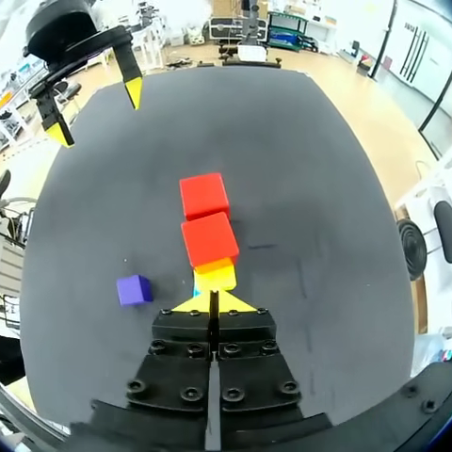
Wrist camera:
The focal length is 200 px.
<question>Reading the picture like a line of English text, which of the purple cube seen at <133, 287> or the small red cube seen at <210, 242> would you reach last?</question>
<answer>The small red cube.</answer>
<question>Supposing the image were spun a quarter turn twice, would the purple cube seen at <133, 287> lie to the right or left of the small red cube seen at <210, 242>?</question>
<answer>Right.</answer>
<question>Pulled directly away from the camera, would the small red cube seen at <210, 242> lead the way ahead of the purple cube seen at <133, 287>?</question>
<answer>No.</answer>
